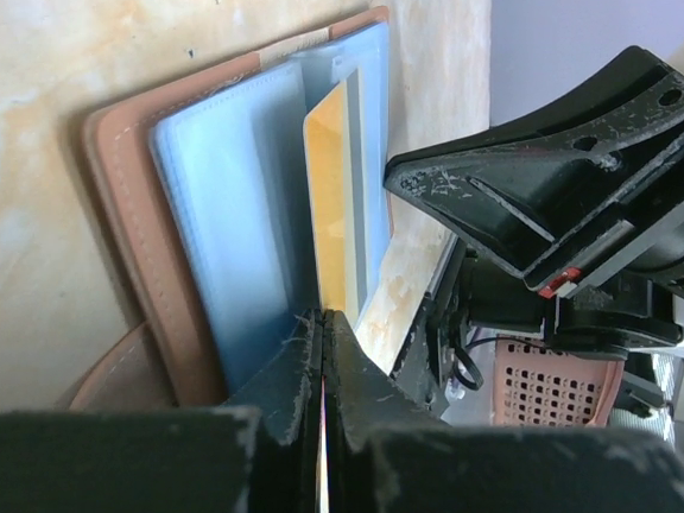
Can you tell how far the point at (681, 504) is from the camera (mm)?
30 millimetres
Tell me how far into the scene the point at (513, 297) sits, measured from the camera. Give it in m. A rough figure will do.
0.40 metres
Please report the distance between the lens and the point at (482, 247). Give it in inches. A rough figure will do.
9 inches
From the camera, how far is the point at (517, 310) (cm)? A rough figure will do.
40 centimetres
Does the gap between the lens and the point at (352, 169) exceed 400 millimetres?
nope
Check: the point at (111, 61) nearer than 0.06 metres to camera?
nope
